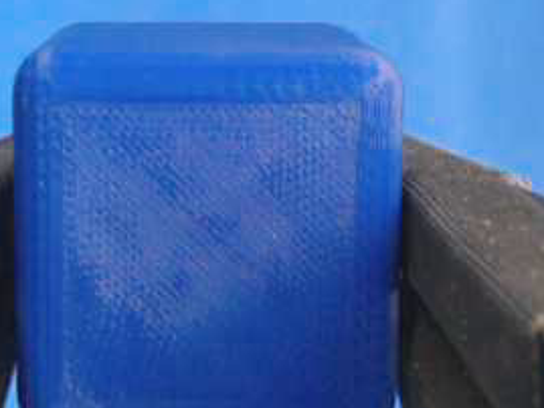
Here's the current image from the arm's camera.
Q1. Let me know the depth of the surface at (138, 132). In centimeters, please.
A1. 12.4 cm.

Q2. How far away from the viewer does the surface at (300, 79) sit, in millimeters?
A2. 125 mm.

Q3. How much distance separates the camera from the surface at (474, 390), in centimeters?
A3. 13.8 cm.

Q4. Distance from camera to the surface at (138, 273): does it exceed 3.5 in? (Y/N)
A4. Y.

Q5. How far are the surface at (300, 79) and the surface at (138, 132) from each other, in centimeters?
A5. 1.6 cm.

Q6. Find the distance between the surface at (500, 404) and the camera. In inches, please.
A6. 4.3 in.

